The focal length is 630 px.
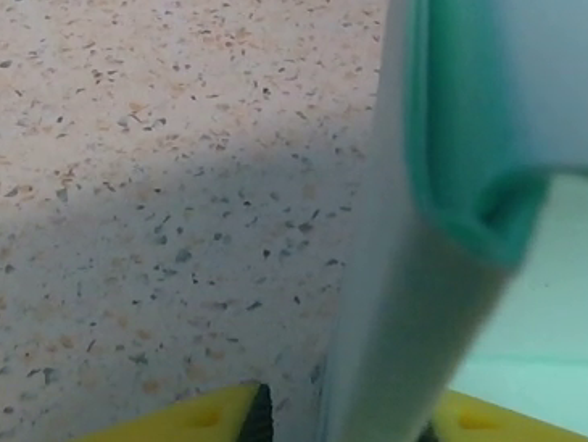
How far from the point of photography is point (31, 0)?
0.677 ft

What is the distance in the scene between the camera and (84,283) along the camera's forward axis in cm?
14.0

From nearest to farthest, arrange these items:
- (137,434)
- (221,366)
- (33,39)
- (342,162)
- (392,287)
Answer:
(392,287) → (137,434) → (221,366) → (342,162) → (33,39)

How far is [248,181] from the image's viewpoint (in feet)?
0.523

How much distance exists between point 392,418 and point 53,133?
133 millimetres

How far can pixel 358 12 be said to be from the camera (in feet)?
0.678

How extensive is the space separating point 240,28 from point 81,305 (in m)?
0.105

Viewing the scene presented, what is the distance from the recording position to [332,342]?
12.2 cm

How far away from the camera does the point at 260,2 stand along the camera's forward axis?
0.684 feet

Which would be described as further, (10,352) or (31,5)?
(31,5)

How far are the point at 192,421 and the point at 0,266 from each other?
83mm

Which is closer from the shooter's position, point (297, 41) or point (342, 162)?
point (342, 162)

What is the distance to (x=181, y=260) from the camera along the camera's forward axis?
14.4 cm

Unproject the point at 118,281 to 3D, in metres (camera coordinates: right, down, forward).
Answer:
(-0.038, 0.013, 0.141)

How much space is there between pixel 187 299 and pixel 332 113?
0.226 feet

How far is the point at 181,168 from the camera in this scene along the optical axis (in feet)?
0.530

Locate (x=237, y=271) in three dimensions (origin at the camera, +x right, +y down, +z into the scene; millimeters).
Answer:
(-12, 11, 142)

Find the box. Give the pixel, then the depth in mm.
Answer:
(400, 334), 58 mm
